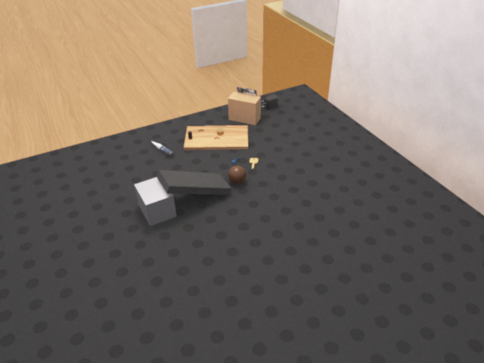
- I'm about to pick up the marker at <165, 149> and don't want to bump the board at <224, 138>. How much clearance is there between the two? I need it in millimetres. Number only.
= 33
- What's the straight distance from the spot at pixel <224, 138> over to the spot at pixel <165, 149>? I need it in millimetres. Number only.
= 167
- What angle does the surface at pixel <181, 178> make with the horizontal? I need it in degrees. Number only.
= 25
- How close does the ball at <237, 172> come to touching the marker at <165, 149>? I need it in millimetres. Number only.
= 182
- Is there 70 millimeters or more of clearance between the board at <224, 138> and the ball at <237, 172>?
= Yep.
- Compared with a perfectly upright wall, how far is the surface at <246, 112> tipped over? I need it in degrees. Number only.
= 0
